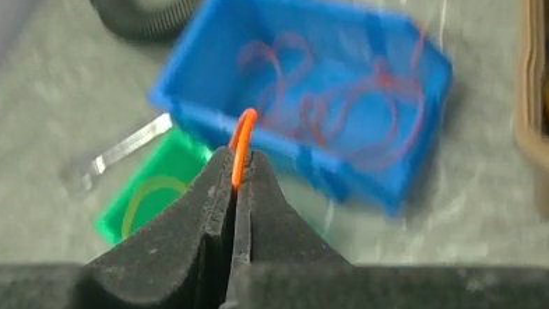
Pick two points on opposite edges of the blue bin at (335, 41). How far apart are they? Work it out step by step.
True size ≈ 25.7 cm
Edge pixels: (186, 28), (435, 136)
Size in pixels = √((435 − 186)² + (136 − 28)²) = 271 px
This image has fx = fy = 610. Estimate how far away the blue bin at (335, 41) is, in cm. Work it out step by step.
Depth = focal length × true size / size in pixels = 610 × 25.7 / 271 = 57.8 cm
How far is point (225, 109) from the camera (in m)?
0.661
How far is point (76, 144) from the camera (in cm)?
71.9
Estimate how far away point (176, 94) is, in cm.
58.9
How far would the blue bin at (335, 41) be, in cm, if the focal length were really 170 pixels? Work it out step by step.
Depth = focal length × true size / size in pixels = 170 × 25.7 / 271 = 16.1 cm
